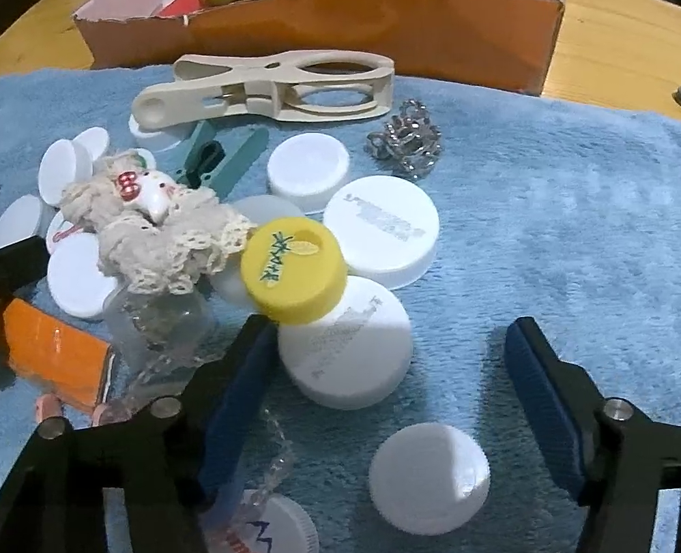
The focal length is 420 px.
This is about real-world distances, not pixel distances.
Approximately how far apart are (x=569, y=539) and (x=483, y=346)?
68 mm

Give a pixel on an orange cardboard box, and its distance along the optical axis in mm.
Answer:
[325, 33], 165 mm

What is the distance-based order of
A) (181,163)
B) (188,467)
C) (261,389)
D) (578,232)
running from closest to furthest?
(188,467)
(261,389)
(578,232)
(181,163)

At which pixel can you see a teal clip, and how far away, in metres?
(219, 156), 0.157 metres

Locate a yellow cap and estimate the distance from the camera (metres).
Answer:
(294,268), 0.114 metres

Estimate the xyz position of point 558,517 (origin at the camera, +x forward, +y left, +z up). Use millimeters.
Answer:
(95, -59, -72)

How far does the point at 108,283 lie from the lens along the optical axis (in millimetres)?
133

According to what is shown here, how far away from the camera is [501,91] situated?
0.179 metres

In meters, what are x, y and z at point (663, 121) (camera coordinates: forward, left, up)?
(0.146, -0.153, 0.069)

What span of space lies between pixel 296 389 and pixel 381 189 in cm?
7.1

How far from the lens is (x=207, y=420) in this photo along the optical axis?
0.078m

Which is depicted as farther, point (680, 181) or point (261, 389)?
point (680, 181)

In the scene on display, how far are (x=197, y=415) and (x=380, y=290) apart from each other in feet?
0.207

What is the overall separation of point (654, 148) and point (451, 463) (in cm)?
15.9

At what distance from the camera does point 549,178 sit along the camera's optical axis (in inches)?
5.84

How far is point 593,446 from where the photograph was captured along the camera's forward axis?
66 millimetres

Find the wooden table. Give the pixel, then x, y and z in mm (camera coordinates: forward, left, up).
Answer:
[666,54], at (194, -223, 146)

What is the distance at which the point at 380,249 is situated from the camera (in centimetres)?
12.9

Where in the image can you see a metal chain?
[407,139]

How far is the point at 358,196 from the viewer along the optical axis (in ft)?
0.455

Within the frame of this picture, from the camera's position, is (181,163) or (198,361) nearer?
(198,361)

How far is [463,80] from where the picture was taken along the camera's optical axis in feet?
0.587

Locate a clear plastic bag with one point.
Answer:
[161,326]
